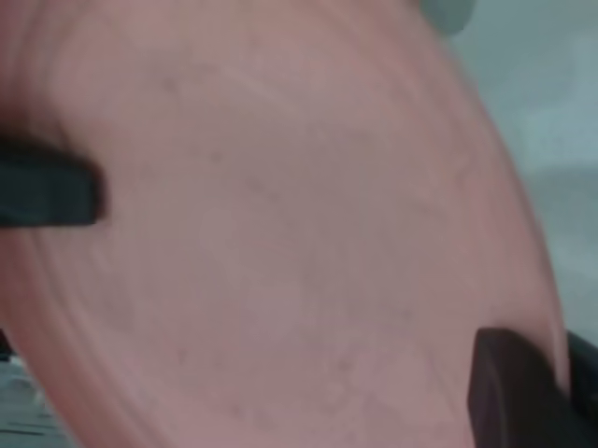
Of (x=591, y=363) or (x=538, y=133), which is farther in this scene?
(x=538, y=133)

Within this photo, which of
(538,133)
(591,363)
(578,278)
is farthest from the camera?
(538,133)

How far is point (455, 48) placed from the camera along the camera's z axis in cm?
32.3

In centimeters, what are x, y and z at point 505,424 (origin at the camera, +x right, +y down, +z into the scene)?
(3.3, 3.0, 8.9)

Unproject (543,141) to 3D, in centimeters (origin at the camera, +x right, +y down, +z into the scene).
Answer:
(11.4, -4.0, 26.2)

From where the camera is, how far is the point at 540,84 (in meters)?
0.273

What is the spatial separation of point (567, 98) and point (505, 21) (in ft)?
0.216

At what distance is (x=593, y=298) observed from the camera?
0.227 metres

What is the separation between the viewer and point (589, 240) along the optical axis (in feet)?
0.768

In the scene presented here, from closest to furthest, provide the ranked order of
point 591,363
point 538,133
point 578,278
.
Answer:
1. point 591,363
2. point 578,278
3. point 538,133

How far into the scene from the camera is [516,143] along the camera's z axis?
0.896 ft

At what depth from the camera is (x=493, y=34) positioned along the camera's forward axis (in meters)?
0.304

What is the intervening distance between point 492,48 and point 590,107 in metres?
0.072

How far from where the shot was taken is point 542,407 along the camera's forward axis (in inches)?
3.64

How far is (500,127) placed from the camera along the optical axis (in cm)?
28.3

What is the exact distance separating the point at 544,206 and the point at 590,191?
0.020m

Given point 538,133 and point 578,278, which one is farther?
point 538,133

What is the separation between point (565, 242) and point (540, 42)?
0.104 m

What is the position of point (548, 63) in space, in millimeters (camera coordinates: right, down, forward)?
(121, -79, 273)

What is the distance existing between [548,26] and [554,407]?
0.240 m

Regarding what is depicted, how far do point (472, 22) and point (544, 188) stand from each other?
116 mm

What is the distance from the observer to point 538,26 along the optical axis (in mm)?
283
